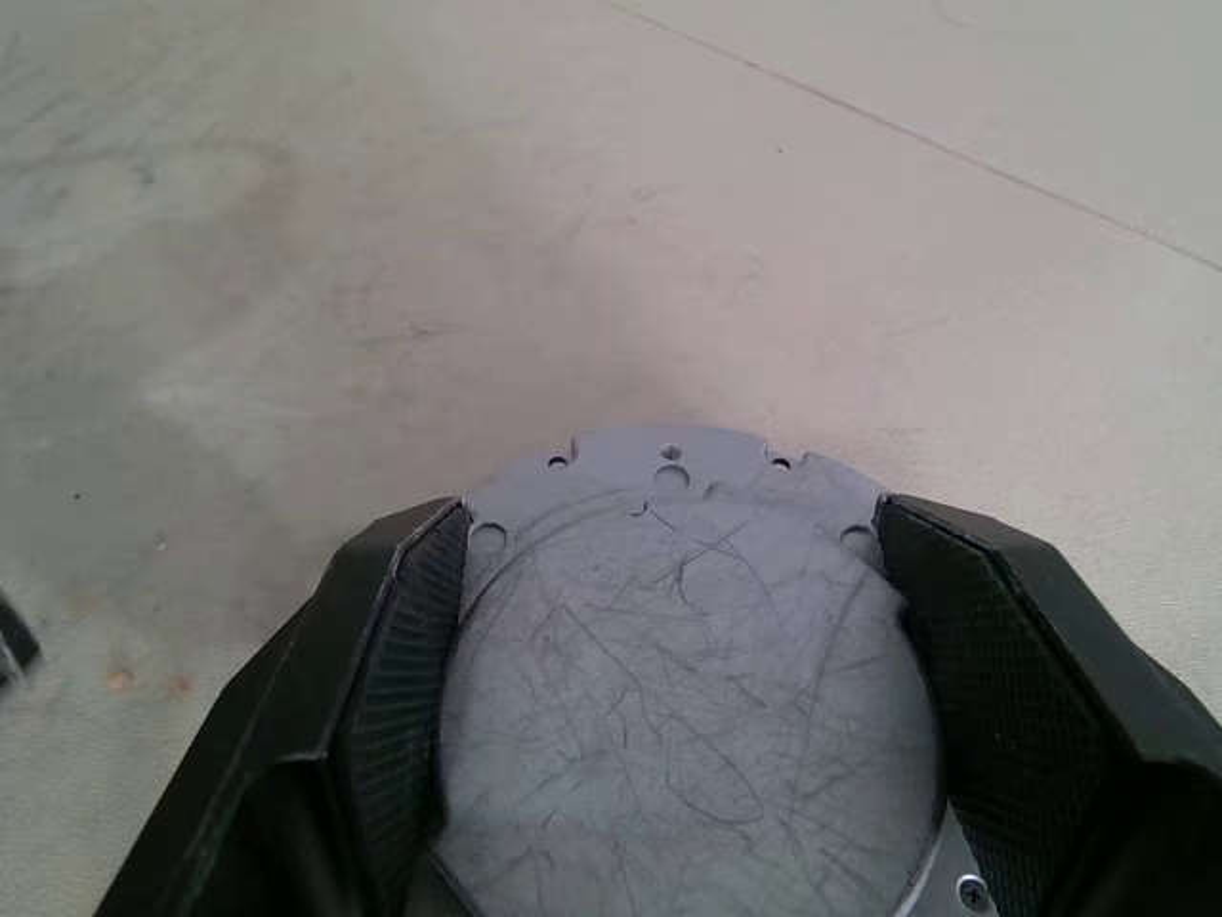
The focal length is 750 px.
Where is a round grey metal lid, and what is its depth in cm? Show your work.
Position in the image: (690, 721)
Edge pixels: (449, 672), (919, 672)
Span in pixels = 919 - 449 = 470 px
Actual span ≈ 5.2 cm
Depth = focal length · actual span / span in pixels = 750 · 5.2 / 470 = 8.3 cm
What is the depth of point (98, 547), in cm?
12.9
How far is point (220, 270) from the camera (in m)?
0.166
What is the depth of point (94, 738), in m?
0.111
